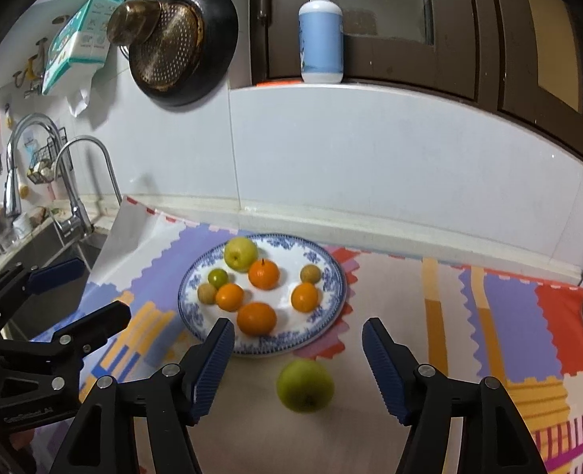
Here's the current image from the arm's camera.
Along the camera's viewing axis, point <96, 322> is 95 mm out.
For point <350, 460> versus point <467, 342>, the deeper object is point <467, 342>.
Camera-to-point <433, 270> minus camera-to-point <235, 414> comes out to 145 mm.
